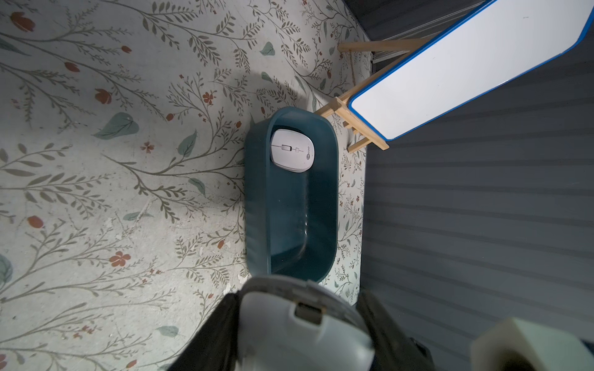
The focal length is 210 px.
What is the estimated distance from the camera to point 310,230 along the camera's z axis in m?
0.39

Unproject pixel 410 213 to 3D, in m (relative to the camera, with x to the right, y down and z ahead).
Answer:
(0.324, 0.077, 0.593)

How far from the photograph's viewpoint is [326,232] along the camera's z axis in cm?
37.1

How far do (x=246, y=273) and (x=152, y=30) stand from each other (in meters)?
0.29

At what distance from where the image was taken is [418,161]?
1.928 ft

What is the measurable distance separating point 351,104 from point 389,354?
0.33 metres

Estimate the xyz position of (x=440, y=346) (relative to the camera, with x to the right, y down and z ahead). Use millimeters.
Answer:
(368, 388, 533)

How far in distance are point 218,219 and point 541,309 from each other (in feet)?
2.16

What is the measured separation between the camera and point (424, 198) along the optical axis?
57.4cm

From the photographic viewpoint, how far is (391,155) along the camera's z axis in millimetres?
634

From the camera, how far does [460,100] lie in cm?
39.0

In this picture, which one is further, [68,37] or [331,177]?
[331,177]

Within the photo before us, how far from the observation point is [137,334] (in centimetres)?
20.6

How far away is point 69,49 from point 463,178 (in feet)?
2.30

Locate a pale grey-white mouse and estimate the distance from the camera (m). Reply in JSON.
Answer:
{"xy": [289, 340], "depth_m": 0.067}

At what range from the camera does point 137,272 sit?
0.669 feet

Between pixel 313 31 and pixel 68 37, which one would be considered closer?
pixel 68 37

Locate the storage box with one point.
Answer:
(256,208)

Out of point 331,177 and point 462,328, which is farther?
point 462,328
